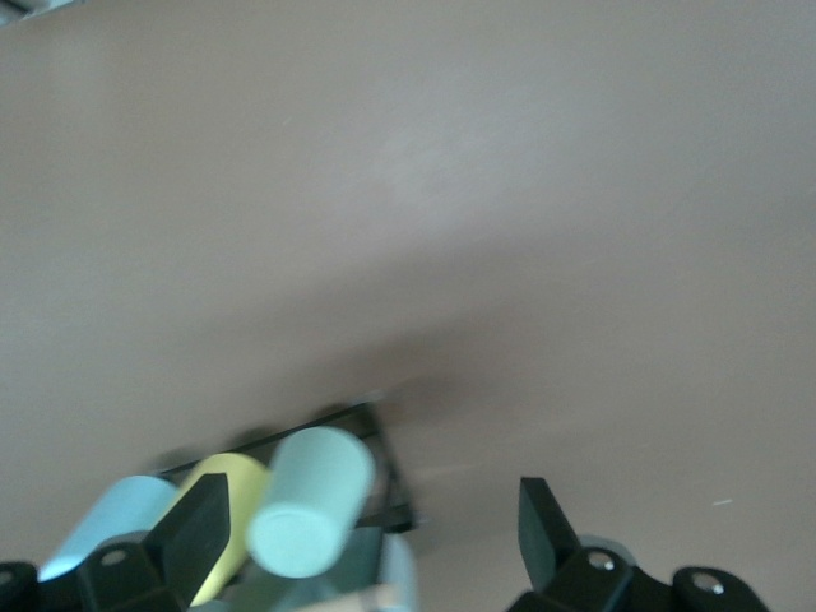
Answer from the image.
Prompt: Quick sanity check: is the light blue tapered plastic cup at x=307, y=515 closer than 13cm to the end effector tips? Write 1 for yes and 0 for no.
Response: 0

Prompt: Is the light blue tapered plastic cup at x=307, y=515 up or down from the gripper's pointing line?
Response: down

